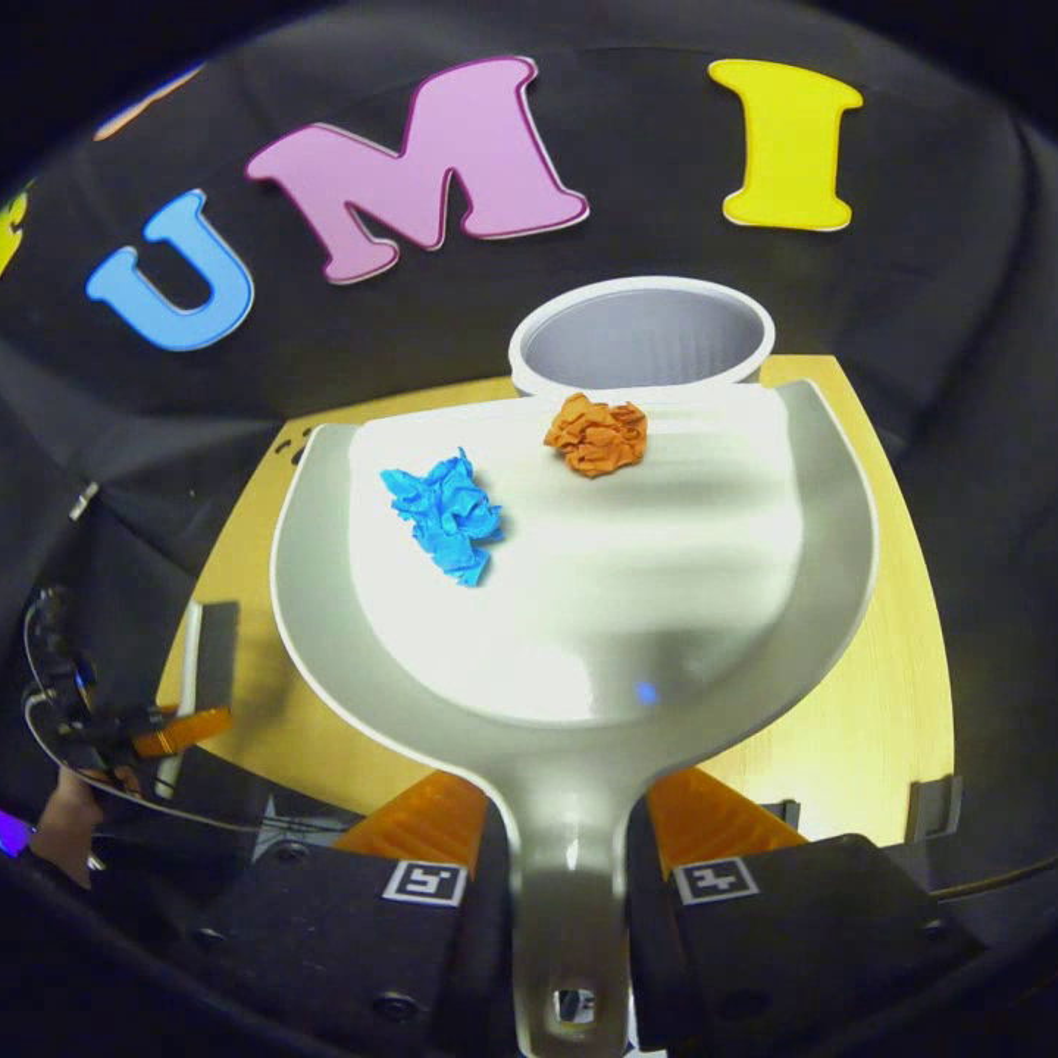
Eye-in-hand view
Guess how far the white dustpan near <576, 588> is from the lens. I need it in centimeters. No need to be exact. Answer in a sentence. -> From the lens, the white dustpan near <576, 588> is about 15 centimeters away.
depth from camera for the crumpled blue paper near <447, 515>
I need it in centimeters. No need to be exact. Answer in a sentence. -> The estimated depth of the crumpled blue paper near <447, 515> from the camera is 15 centimeters.
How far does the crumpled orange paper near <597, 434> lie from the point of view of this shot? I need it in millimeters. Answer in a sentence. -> The crumpled orange paper near <597, 434> is at a depth of 155 millimeters.
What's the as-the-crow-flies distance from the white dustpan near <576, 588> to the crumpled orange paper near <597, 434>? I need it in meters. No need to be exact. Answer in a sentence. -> The 3D distance between the white dustpan near <576, 588> and the crumpled orange paper near <597, 434> comes to 0.06 meters.
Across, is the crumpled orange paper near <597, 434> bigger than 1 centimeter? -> yes
